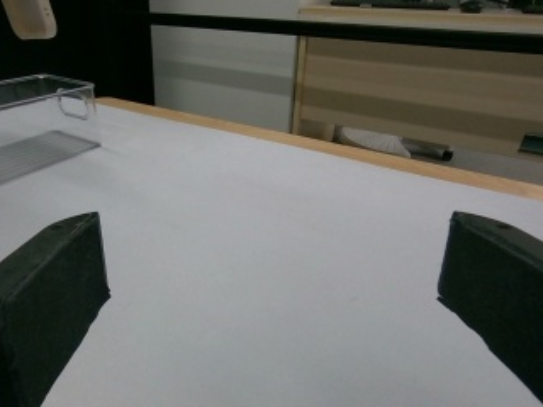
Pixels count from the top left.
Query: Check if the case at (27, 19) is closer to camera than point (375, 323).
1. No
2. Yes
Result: 1.
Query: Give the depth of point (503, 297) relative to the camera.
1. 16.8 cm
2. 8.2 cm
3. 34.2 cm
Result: 2.
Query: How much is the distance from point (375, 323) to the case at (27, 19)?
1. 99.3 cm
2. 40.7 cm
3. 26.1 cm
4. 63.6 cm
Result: 2.
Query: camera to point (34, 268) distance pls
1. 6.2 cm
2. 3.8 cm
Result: 1.
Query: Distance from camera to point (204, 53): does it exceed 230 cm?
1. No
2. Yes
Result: 1.
